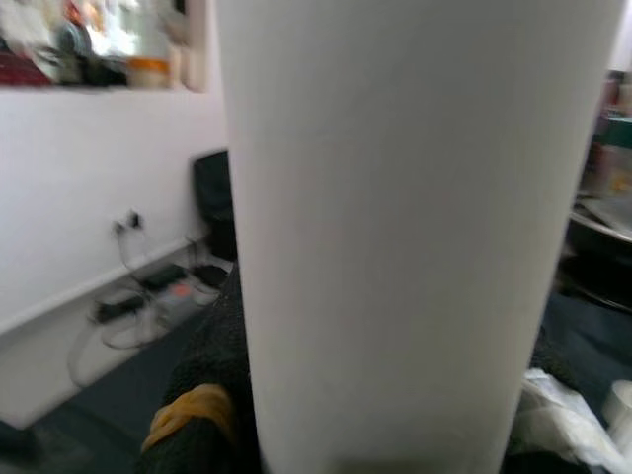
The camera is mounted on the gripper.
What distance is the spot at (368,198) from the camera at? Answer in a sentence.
It's about 4.7 cm away.
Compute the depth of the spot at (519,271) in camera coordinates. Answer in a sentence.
It's 5.3 cm away.
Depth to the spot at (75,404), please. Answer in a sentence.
I'd say 38.4 cm.
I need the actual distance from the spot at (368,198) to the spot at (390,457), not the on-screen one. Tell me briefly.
Approximately 4.3 cm.
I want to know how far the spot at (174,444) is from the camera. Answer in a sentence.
It's 6.2 cm away.
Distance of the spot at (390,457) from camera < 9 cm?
Yes
